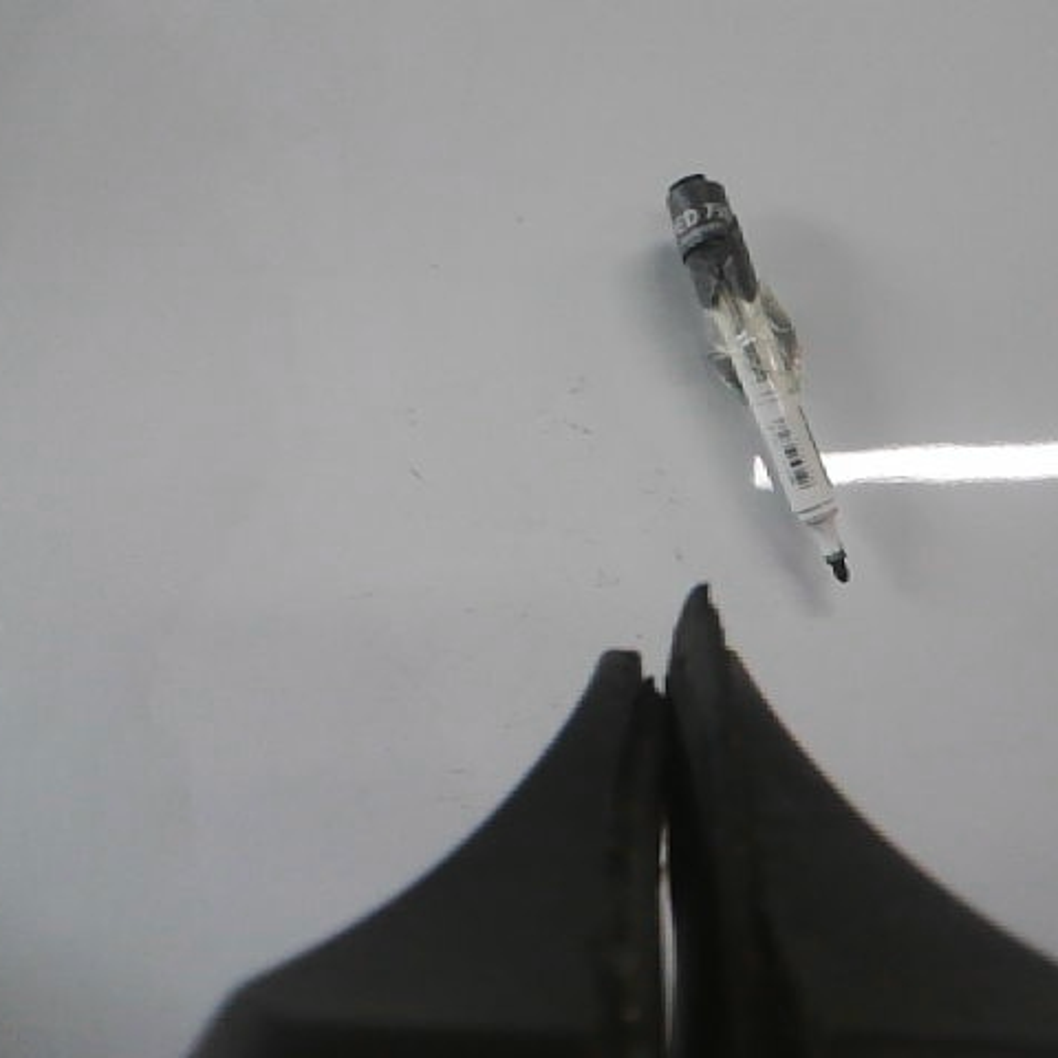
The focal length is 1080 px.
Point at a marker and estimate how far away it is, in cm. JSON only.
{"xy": [752, 331], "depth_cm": 34.0}
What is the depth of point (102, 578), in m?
0.362
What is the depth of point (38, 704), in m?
0.360
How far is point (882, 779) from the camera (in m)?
0.358
